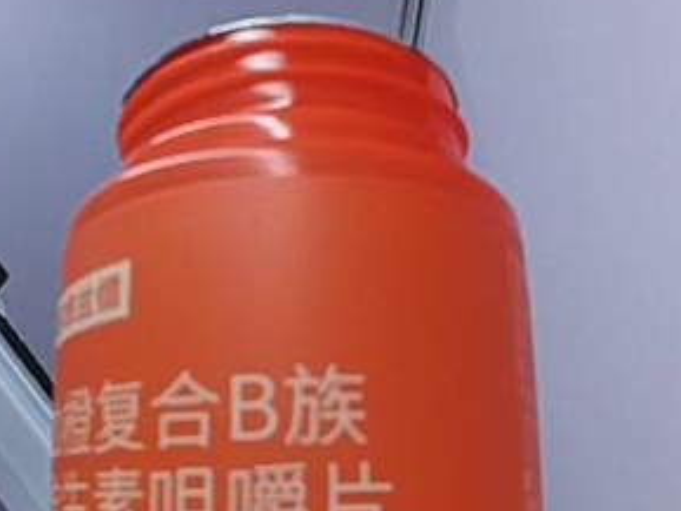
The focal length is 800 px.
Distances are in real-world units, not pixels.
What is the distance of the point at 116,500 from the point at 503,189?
2.946 ft

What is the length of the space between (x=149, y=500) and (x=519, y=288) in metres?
0.041

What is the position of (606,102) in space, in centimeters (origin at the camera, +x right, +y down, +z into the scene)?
(28.9, -16.7, 82.7)

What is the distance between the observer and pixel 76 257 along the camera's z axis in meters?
0.077

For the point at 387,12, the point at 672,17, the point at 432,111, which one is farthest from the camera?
the point at 387,12

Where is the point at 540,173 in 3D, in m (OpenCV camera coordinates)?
(0.227, -0.094, 0.889)

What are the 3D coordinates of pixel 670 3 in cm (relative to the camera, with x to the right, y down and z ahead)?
(35.1, -26.8, 77.4)

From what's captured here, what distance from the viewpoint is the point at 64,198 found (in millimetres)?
830

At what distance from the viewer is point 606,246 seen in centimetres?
80.1

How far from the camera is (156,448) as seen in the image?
6.3 cm

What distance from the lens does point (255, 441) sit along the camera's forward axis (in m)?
0.061

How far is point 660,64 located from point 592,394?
1.141 ft

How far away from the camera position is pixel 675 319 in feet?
2.373

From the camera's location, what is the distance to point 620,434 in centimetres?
74.7

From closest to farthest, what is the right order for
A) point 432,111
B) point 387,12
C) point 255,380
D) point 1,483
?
1. point 255,380
2. point 432,111
3. point 1,483
4. point 387,12

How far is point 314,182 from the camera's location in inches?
2.71

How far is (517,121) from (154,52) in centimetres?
42.9

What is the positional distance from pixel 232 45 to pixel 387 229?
27 mm

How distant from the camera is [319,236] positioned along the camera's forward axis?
0.067 metres

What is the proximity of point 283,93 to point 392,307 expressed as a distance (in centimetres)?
2.5

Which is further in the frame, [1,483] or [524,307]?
[1,483]

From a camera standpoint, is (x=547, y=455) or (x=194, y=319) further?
(x=547, y=455)
